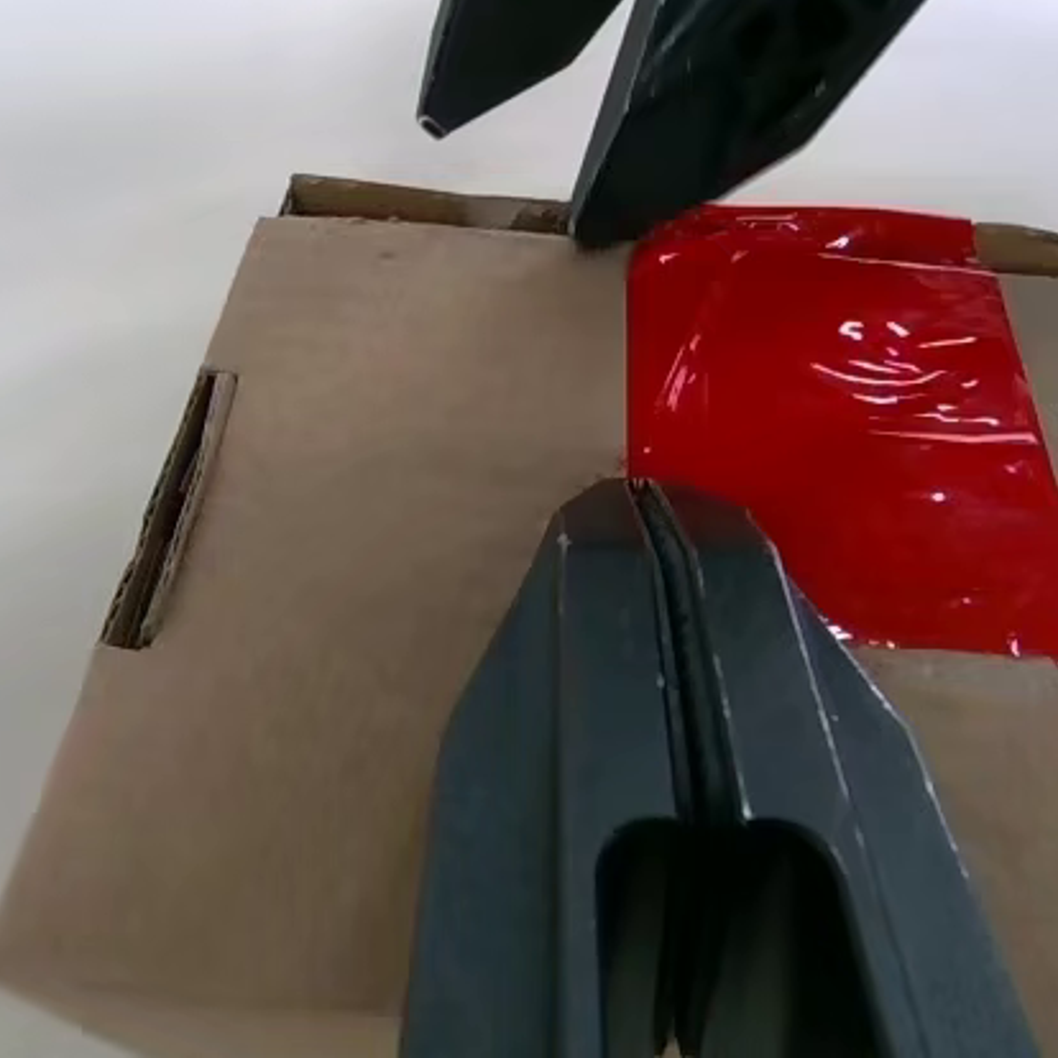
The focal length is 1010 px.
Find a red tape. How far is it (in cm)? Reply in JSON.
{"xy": [824, 361], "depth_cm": 11.5}
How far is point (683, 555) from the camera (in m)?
0.07
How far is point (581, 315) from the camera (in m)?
0.12
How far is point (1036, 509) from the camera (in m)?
0.11
